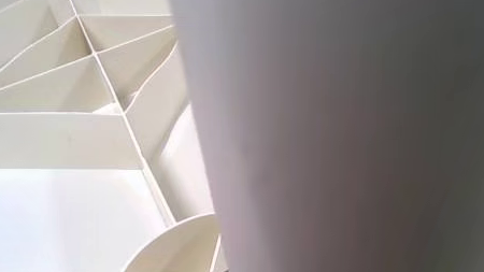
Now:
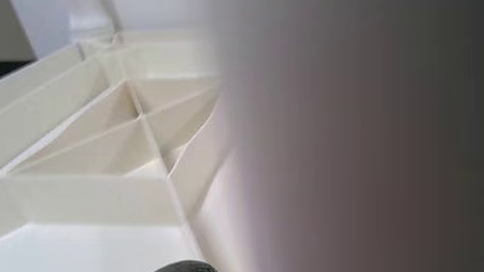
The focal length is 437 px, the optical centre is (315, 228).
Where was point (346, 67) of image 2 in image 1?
out of view
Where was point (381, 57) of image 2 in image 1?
out of view
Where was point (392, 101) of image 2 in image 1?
out of view
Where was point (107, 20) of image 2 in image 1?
out of view
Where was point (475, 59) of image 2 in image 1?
out of view
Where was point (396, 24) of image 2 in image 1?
out of view
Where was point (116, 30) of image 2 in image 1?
out of view
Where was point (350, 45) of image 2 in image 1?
out of view
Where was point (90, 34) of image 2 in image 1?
out of view
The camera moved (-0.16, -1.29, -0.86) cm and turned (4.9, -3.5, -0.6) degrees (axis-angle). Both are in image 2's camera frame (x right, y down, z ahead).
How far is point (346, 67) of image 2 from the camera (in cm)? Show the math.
Same point in image 1: out of view, so can't triangulate
Depth ≈ 6.6 cm
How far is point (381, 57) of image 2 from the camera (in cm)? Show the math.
Same point in image 1: out of view, so can't triangulate
Depth ≈ 6.2 cm
